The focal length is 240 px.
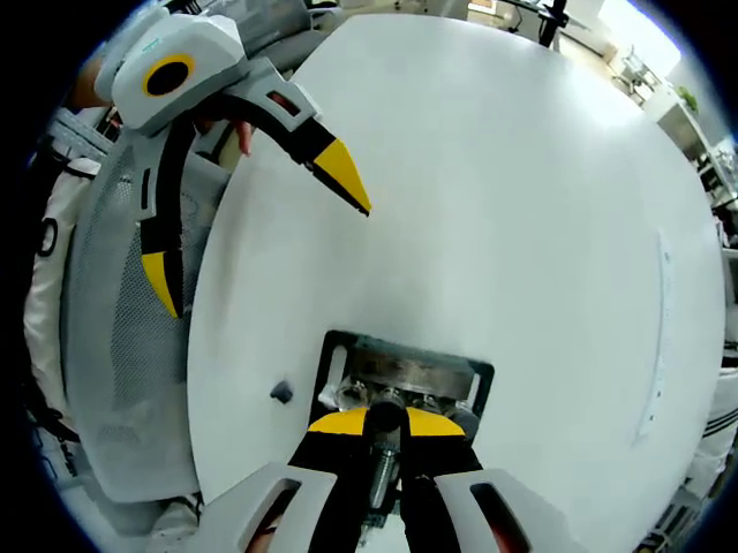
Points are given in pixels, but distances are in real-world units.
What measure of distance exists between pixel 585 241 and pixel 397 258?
201 mm

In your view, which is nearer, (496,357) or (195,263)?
(496,357)

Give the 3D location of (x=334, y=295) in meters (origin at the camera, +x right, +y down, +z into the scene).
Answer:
(-0.038, 0.002, 0.197)

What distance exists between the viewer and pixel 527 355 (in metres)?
0.179

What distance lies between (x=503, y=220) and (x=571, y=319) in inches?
4.51

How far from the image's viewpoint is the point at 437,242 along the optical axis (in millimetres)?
196

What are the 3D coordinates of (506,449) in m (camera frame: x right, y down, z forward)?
(0.116, 0.146, 0.170)

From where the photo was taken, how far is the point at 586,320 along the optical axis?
0.176 metres

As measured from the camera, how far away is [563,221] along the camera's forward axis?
0.189 m

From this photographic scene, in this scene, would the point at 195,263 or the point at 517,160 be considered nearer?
the point at 517,160

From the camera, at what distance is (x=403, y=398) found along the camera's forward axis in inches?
5.56

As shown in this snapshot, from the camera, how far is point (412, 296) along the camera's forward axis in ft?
0.632

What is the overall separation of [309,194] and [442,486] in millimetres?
232

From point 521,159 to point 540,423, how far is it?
0.265m

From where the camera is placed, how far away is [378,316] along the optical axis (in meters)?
0.193

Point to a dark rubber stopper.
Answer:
(385, 413)

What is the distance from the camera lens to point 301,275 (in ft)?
0.661

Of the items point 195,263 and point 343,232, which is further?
point 195,263
